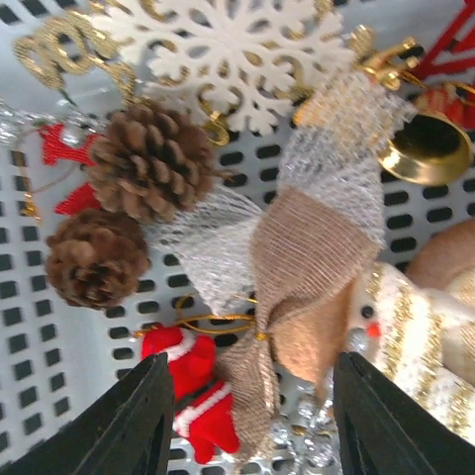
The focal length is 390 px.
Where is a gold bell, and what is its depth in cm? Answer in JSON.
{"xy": [429, 148], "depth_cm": 14.2}
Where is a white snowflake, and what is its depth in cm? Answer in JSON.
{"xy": [228, 46], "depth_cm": 13.2}
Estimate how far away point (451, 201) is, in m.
0.154
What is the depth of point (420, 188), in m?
0.155
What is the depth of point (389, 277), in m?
0.139
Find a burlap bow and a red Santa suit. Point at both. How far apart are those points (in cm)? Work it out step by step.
Burlap bow: at (296, 268), depth ~ 13.6 cm
Red Santa suit: at (197, 395), depth ~ 14.7 cm
Offset across the image ~ 6.1 cm
Depth offset = 14.7 - 13.6 = 1.1 cm
Distance = sqrt(offset across the image**2 + depth offset**2) = sqrt(6.1**2 + 1.1**2) = 6.2 cm
